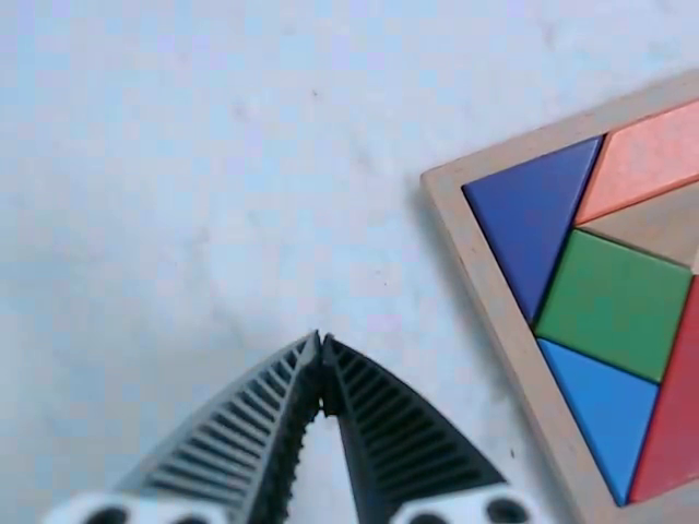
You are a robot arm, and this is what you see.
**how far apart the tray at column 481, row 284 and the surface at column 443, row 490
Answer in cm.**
approx 7 cm

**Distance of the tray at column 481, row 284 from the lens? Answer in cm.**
It's roughly 15 cm from the lens.

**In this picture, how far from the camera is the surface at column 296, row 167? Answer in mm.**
I'd estimate 168 mm.

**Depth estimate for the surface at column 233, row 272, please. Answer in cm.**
I'd estimate 16 cm.

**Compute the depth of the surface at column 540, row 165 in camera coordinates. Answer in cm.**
Maybe 15 cm.

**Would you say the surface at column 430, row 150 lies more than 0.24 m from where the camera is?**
No

